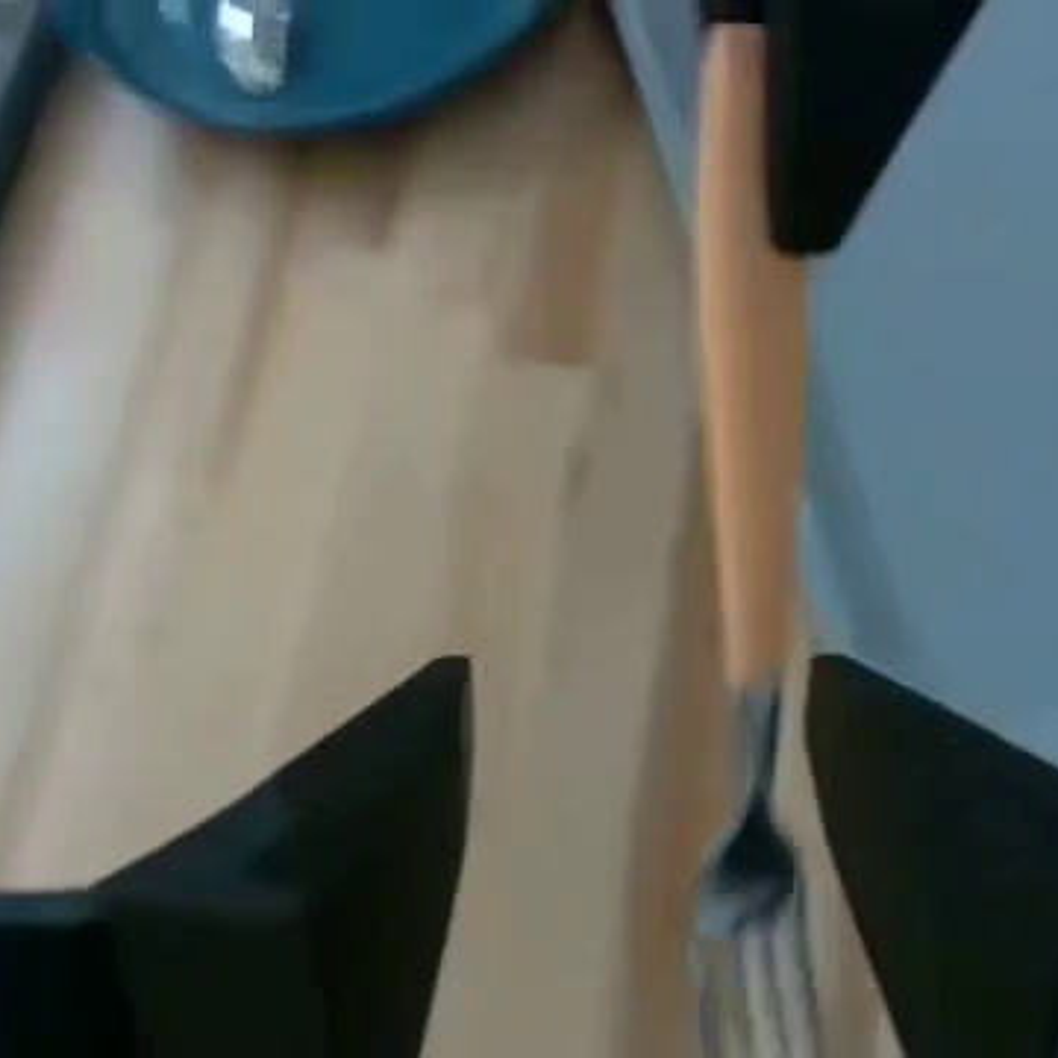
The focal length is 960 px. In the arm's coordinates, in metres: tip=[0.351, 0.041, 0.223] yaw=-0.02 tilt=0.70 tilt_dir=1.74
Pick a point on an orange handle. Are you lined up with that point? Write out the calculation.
Orange handle: at (750, 280)
Where the gripper would land if lowered vertically: (703, 816)
Offset right in the image ≈ 0.017 m
Offset up in the image ≈ 0.074 m
Image right, in the arm's axes = (cos(yaw), sin(yaw)) = (cos(-0.02), sin(-0.02)) = (1.000, -0.020)
Image up, in the arm's axes = (-sin(yaw), cos(yaw)) = (0.020, 1.000)
Move = offset right × image right + offset up × image up = 0.017 × (1.000, -0.020) + 0.074 × (0.020, 1.000) = (0.018, 0.074) m
New position = tip + move = (0.351, 0.041) + (0.018, 0.074) = (0.369, 0.115) m
Length of the move = √(0.018² + 0.074²) = 0.076 m
Lined up (within 0.02 m)? 0.076 ≥ 0.02, so no
